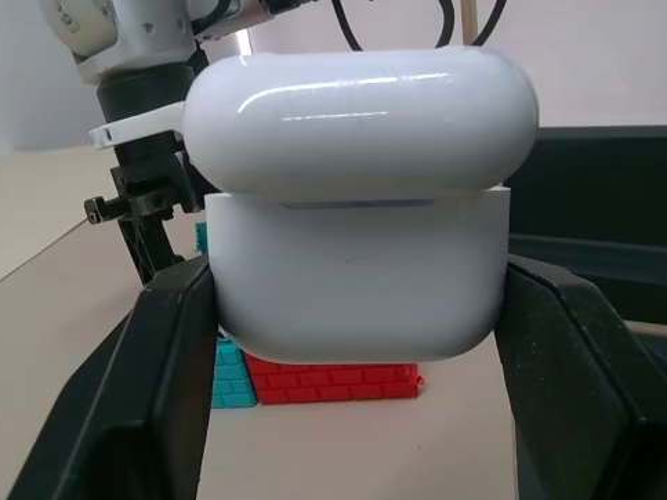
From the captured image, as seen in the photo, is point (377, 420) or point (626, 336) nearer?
point (626, 336)

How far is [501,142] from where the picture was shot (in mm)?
73

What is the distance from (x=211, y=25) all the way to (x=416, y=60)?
8.61 inches

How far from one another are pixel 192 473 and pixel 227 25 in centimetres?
24.5

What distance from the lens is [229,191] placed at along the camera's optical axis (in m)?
0.081

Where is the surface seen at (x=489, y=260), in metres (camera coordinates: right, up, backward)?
(0.025, -0.002, -0.087)

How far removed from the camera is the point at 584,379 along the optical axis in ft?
0.222

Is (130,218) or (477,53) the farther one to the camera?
(130,218)

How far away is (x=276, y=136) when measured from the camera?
0.236 feet

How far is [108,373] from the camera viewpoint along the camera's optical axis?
6.4cm

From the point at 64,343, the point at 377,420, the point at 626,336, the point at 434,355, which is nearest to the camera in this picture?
the point at 626,336

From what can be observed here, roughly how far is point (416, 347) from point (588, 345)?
1.13 inches

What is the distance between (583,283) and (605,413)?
21 millimetres

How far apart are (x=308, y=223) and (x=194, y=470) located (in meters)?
0.039

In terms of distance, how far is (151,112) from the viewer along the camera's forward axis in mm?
232

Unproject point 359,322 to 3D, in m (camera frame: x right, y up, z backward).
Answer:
(0.004, -0.012, -0.089)

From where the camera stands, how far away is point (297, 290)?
3.45 inches

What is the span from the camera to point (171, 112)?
229 millimetres

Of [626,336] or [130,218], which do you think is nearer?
[626,336]

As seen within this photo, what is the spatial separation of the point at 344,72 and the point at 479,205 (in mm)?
29

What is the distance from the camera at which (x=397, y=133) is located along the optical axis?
0.235ft

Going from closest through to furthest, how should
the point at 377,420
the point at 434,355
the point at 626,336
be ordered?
the point at 626,336
the point at 434,355
the point at 377,420

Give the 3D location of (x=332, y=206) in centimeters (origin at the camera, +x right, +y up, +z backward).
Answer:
(0.0, 0.7, -8.3)
